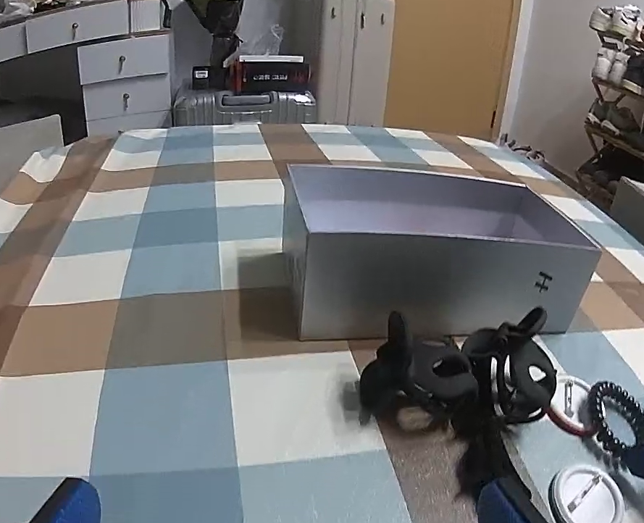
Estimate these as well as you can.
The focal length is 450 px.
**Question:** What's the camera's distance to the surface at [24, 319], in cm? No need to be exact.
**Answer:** About 23 centimetres

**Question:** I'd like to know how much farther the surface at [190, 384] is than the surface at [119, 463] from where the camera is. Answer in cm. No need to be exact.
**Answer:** About 4 centimetres

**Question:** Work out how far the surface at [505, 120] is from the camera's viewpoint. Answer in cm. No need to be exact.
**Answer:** About 241 centimetres

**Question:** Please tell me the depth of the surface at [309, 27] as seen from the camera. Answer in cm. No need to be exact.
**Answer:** About 166 centimetres

